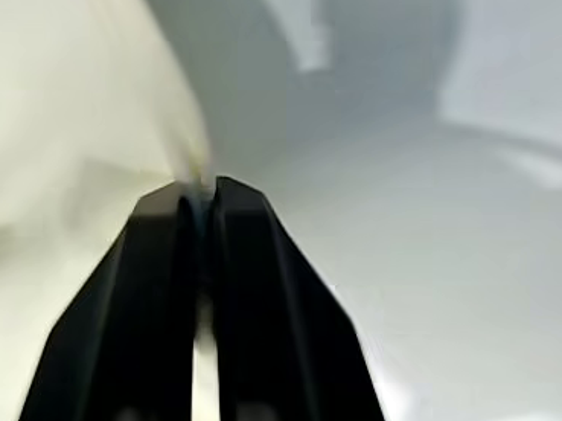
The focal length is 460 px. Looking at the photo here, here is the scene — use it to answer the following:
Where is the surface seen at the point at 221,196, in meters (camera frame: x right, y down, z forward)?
(-0.011, -0.003, 0.081)

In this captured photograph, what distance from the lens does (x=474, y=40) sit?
12.1cm

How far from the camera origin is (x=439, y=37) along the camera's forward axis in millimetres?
121

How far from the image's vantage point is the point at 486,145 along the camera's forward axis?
0.12m

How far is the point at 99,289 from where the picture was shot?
6.5 cm

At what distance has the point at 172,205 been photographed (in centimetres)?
7.6

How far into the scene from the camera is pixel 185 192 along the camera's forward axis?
0.265 feet

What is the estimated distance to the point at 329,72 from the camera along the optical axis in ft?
0.40

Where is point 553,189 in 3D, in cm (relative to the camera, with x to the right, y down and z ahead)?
(6.9, -0.6, 12.4)

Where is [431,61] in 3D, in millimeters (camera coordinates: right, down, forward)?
(39, -39, 122)

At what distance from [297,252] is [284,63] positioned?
0.220ft

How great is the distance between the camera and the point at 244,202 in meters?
0.08

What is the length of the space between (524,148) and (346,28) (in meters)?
0.06

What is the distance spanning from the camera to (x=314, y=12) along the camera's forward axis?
12.2 centimetres
